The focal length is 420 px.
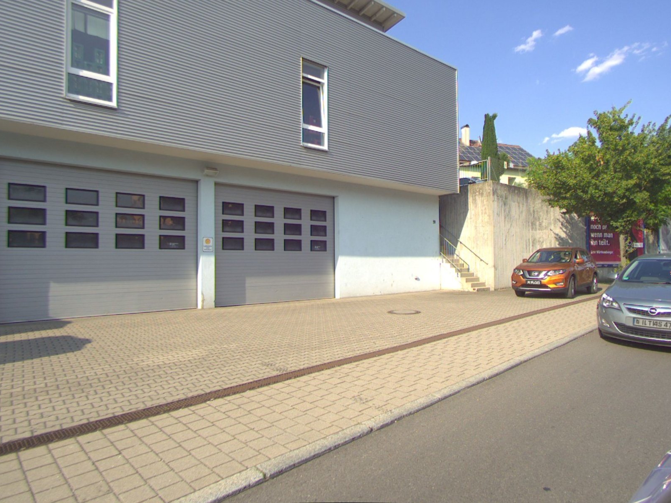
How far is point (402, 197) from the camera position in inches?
653

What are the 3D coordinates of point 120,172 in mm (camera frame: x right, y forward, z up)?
(-5426, 10644, 1925)

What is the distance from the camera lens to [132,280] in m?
10.8

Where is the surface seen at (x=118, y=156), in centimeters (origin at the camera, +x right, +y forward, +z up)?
(-537, 1040, 225)

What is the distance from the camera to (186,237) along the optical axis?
1162 cm

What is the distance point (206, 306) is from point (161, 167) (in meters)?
3.77

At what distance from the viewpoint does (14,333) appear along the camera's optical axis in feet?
25.9

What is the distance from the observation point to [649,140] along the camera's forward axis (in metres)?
14.5

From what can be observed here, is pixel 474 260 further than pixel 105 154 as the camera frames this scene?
Yes

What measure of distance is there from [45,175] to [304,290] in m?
7.61

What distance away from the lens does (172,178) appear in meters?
11.4

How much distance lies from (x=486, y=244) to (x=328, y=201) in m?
7.24

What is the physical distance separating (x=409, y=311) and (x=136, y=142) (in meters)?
7.60

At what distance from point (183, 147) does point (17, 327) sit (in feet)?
16.6

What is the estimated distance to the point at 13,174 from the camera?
9353 mm

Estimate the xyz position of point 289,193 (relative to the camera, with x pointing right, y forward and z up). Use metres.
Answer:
(-1.49, 13.71, 1.85)

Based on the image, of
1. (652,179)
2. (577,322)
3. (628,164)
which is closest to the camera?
(577,322)

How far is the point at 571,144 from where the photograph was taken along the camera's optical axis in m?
16.2

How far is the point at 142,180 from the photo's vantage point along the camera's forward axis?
10968 millimetres

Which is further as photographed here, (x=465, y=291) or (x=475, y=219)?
(x=475, y=219)

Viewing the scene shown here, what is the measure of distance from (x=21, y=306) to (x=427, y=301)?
10208 millimetres

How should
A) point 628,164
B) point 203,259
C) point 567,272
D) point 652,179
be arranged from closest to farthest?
point 203,259 → point 567,272 → point 652,179 → point 628,164

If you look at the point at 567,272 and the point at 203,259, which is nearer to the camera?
the point at 203,259
